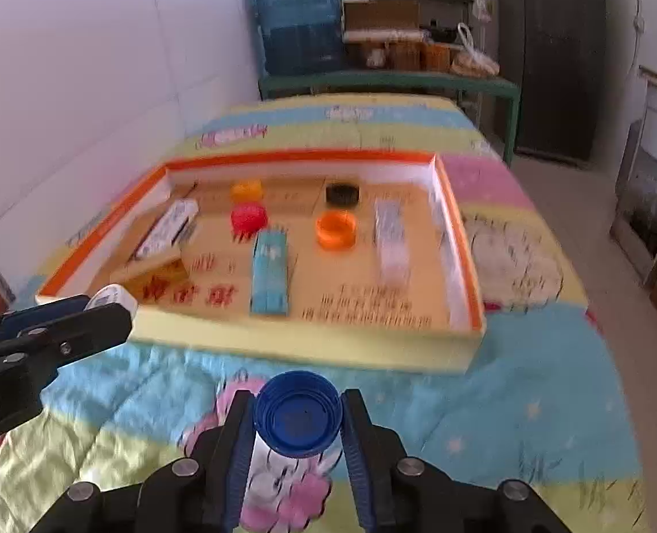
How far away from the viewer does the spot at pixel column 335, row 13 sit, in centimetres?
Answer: Roughly 88.7 centimetres.
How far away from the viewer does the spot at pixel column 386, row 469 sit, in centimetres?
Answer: Roughly 7.5 centimetres.
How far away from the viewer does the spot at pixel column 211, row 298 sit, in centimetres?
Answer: Roughly 22.7 centimetres.
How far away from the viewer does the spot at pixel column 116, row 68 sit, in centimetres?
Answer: Roughly 37.7 centimetres.
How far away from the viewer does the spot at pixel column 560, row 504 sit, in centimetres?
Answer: Roughly 10.9 centimetres.
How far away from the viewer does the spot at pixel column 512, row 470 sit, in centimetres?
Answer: Roughly 12.8 centimetres.
